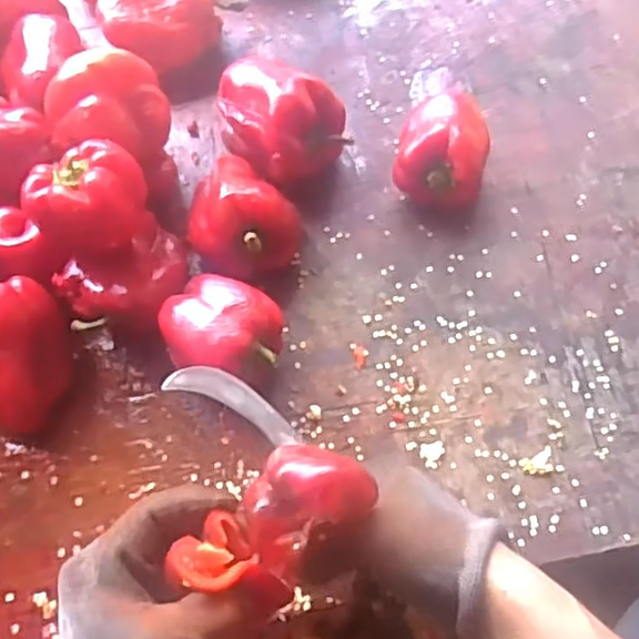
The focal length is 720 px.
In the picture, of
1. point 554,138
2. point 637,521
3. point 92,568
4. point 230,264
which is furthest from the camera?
point 554,138

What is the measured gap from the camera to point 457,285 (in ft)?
1.81

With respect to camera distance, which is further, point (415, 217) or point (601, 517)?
point (415, 217)

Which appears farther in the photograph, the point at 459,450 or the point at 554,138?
the point at 554,138

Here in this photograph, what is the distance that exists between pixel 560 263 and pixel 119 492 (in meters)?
0.37

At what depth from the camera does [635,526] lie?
469 millimetres

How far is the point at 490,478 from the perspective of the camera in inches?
19.28

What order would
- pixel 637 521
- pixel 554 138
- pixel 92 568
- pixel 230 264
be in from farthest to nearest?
1. pixel 554 138
2. pixel 230 264
3. pixel 637 521
4. pixel 92 568

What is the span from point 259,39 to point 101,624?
0.53 metres

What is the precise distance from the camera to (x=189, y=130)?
632 millimetres

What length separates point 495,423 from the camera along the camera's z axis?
507 millimetres

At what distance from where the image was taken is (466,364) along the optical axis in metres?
0.53

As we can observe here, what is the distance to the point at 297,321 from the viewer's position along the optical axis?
0.55 metres

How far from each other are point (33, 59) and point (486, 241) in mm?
395

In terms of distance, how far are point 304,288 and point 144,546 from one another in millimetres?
259

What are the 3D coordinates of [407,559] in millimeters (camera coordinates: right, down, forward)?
(47, 126, 374)

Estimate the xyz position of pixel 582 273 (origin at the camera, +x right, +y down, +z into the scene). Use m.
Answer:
(0.202, -0.035, 0.549)

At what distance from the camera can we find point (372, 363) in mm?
531

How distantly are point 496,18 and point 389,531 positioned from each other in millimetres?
494

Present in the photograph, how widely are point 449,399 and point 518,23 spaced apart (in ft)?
1.19

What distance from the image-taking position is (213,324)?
475 millimetres

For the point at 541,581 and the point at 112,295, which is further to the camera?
the point at 112,295

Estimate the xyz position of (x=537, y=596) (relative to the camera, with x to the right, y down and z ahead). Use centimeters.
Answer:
(11.1, 14.1, 36.0)
